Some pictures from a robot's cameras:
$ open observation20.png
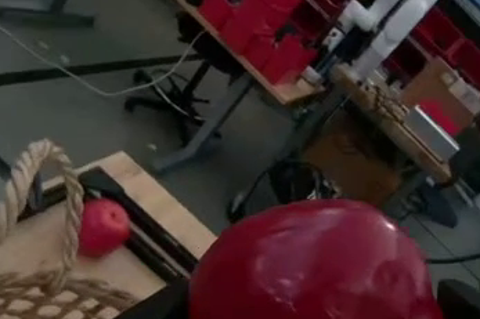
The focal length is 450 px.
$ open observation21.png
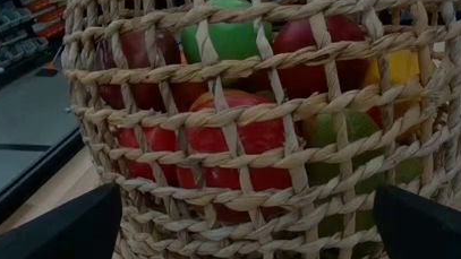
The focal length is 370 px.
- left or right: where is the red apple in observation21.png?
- Right
